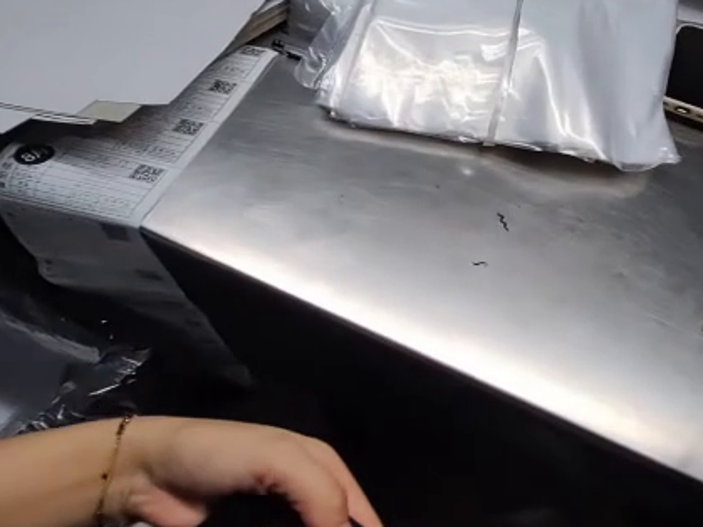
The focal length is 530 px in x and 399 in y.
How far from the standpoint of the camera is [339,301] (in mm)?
251

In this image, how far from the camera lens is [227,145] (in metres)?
0.308

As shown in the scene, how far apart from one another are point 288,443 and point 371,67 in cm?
28.1

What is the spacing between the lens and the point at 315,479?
178 mm

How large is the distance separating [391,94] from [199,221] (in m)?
0.157

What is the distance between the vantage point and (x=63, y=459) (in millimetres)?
195

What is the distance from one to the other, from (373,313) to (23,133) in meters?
0.227

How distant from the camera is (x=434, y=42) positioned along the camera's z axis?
32.5 centimetres

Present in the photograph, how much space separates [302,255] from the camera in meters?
0.265

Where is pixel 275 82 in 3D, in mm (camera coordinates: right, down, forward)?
(-50, -158, 346)

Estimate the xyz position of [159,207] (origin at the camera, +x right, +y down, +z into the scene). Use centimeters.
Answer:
(-9.9, -3.8, 27.3)

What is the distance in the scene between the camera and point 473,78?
1.051 feet

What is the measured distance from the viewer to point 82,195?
10.70 inches

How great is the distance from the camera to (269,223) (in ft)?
0.907

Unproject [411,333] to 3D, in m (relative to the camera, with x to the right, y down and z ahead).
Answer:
(0.027, 0.043, 0.243)
